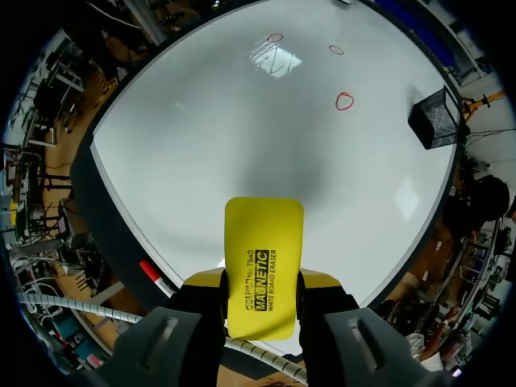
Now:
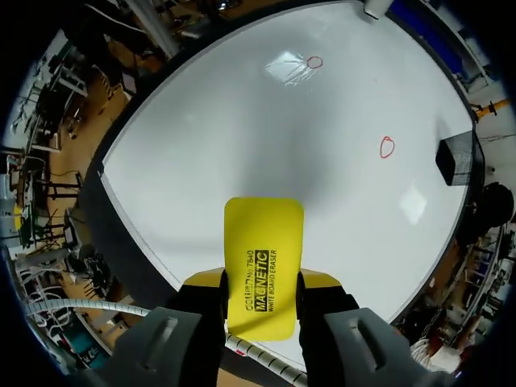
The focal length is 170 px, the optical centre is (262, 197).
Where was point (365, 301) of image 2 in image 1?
[334, 265]
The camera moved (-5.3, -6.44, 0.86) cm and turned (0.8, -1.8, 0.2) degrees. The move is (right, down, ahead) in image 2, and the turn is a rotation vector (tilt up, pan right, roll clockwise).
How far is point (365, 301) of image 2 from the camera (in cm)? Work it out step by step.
Match in image 1: (334, 265)
Lens distortion: too large to triangulate
Depth ≈ 18.7 cm
